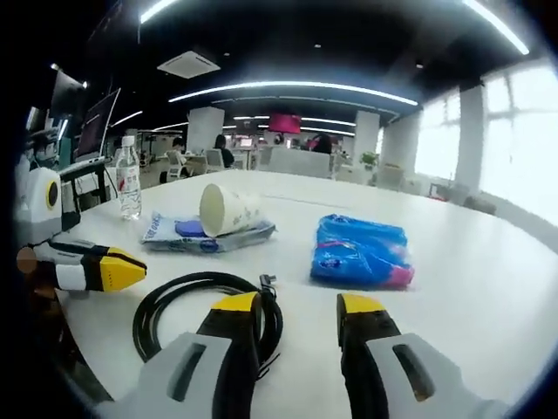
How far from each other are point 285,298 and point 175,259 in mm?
154

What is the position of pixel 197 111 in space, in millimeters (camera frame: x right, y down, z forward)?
(-2830, -2920, 4129)

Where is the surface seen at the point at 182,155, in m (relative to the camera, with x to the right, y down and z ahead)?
(-2.220, -1.126, 2.979)

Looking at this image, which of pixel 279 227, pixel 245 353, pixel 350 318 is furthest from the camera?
pixel 279 227

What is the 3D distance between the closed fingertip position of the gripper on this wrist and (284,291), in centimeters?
6.9

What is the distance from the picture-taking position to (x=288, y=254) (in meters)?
0.261

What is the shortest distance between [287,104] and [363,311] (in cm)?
555.9

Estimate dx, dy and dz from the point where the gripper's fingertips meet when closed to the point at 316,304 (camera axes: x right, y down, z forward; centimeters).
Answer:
(0.9, 3.7, 4.5)

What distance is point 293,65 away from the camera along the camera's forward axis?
9.238ft

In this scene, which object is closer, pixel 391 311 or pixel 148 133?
pixel 391 311

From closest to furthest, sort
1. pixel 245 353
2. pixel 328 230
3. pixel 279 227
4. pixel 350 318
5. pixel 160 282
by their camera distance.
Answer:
1. pixel 245 353
2. pixel 350 318
3. pixel 160 282
4. pixel 328 230
5. pixel 279 227

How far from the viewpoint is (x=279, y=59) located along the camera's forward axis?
8.594 ft

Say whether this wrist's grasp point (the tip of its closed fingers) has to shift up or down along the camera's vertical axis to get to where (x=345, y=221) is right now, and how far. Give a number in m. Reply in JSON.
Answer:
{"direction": "up", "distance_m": 0.045}

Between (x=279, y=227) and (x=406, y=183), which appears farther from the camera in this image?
(x=406, y=183)

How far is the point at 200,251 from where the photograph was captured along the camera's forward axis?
22.9cm

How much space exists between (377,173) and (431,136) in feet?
5.412

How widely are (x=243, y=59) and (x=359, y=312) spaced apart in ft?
13.345

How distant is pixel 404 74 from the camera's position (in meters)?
2.333

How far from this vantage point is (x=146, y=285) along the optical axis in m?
0.144

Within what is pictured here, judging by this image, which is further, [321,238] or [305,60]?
[305,60]

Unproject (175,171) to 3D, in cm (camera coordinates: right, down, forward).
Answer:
(-240.9, -83.9, 304.4)

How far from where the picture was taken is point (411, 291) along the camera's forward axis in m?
0.190

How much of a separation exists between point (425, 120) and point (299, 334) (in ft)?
15.960

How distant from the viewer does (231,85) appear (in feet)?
11.443

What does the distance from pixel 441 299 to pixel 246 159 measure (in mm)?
4233

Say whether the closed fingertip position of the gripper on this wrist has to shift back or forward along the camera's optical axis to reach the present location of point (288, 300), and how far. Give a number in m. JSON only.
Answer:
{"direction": "forward", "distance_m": 0.046}

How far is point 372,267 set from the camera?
19.7cm
